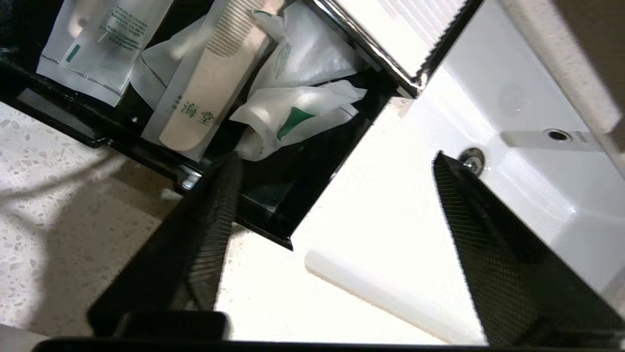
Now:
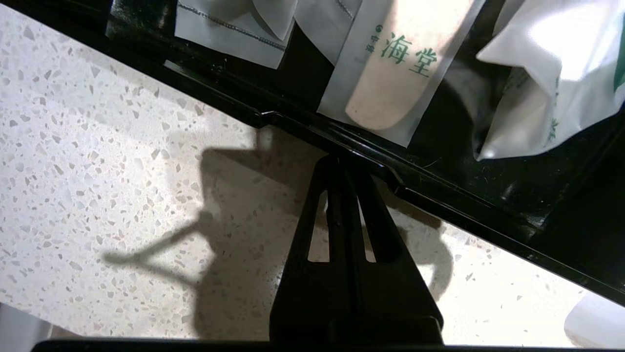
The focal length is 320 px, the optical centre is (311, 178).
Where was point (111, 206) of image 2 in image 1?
out of view
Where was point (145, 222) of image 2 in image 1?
out of view
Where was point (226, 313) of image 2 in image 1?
[60, 259]
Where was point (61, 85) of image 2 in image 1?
out of view
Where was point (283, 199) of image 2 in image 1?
[120, 170]
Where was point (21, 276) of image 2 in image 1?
out of view
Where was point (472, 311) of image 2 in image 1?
[252, 253]
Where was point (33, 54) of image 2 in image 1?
out of view
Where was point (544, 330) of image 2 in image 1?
[293, 265]
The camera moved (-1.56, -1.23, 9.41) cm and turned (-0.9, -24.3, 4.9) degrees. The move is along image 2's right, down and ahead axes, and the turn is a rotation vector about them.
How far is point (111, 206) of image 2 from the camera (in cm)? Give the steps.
Match in image 1: out of view, so can't triangulate
Depth ≈ 16.4 cm
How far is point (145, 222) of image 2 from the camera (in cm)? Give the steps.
Match in image 1: out of view, so can't triangulate
Depth ≈ 16.5 cm
